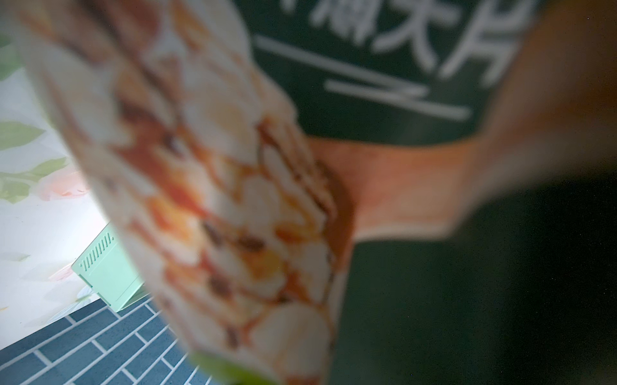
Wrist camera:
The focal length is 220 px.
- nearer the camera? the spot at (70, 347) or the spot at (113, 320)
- the spot at (70, 347)
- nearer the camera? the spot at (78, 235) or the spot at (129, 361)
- the spot at (78, 235)
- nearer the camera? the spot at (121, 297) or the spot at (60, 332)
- the spot at (121, 297)
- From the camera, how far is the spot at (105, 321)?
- approx. 20.4 inches
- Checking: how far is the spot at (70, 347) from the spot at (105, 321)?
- approx. 2.8 inches
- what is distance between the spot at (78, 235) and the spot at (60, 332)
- approx. 13.2 inches
